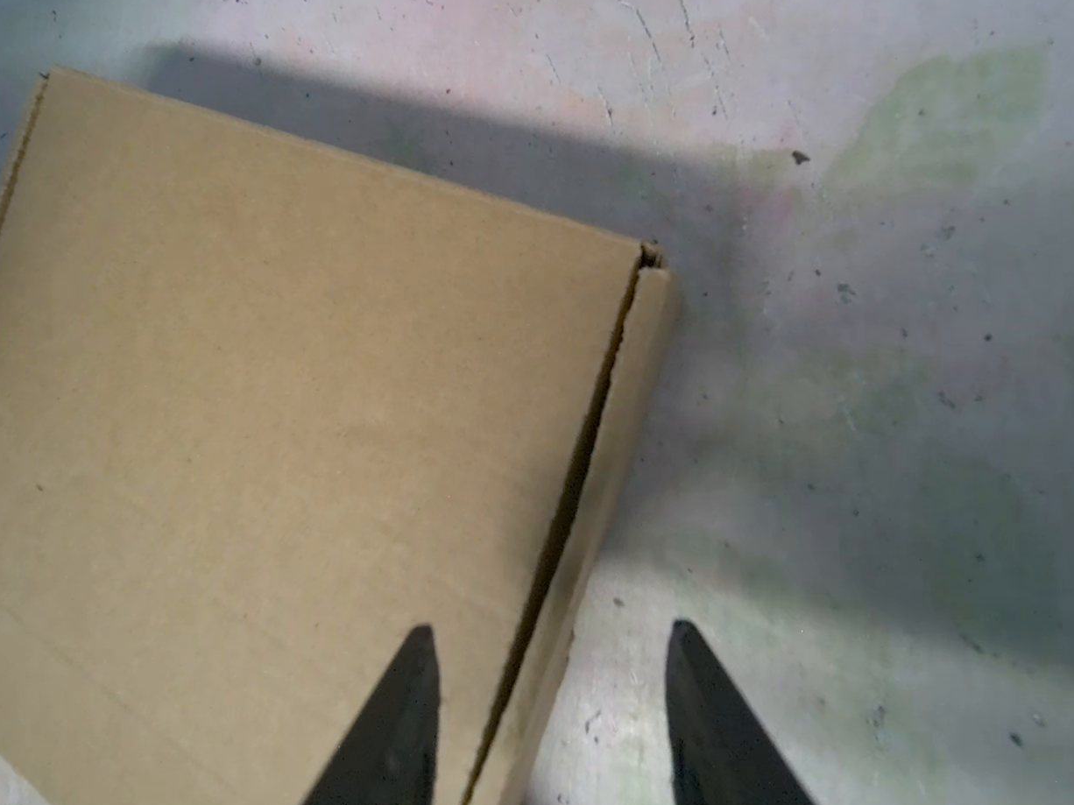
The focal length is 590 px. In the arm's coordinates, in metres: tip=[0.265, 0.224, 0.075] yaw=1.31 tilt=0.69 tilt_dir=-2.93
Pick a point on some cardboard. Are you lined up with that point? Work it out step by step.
Cardboard: pixel (299, 373)
Spot straight below the gripper: (580, 607)
Offset right in the image ≈ -0.069 m
Offset up in the image ≈ 0.044 m
Image right, in the arm's axes = (cos(yaw), sin(yaw)) = (cos(1.31), sin(1.31)) = (0.258, 0.966)
Image up, in the arm's axes = (-sin(yaw), cos(yaw)) = (-0.966, 0.258)
Move = offset right * image right + offset up * image up = -0.069 * (0.258, 0.966) + 0.044 * (-0.966, 0.258) = (-0.060, -0.055) m
New position = tip + move = (0.265, 0.224) + (-0.060, -0.055) = (0.205, 0.169) m
Length of the move = sqrt((-0.060)^2 + (-0.055)^2) = 0.081 m
Lined up (within 0.02 m)? 0.081 >= 0.02, so no
